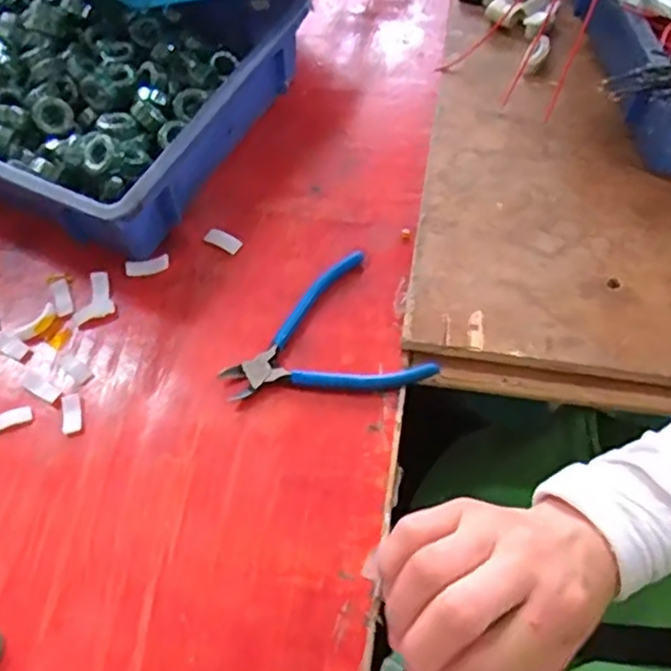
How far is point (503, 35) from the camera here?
0.64m

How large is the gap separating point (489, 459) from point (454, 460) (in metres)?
0.03

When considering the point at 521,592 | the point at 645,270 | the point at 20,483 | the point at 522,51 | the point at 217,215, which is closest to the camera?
the point at 521,592

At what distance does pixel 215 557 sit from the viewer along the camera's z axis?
1.375 feet

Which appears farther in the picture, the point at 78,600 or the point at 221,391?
the point at 221,391

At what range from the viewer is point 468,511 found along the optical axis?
1.019 feet

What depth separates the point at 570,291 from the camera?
497 mm

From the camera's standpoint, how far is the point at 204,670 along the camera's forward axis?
386mm

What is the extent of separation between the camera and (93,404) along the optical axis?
0.48 meters

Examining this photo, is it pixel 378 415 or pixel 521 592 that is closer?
pixel 521 592

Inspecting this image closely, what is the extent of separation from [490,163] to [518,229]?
2.74 inches

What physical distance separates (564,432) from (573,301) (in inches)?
5.25

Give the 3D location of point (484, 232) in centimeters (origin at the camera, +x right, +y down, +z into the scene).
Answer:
(11.7, -8.2, 52.2)

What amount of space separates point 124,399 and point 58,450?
5.6 cm

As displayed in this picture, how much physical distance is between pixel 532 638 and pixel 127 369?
1.122ft

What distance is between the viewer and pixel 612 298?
48.9 centimetres

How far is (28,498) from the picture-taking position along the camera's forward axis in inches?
17.64

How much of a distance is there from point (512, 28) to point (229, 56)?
27.7cm

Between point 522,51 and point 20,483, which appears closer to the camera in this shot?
point 20,483

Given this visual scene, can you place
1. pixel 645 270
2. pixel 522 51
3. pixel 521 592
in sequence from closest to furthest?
pixel 521 592, pixel 645 270, pixel 522 51

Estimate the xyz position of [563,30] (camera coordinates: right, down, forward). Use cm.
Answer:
(21.9, -29.3, 63.6)

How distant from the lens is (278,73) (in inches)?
22.94

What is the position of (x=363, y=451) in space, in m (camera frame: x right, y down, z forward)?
(0.019, 0.079, 0.453)
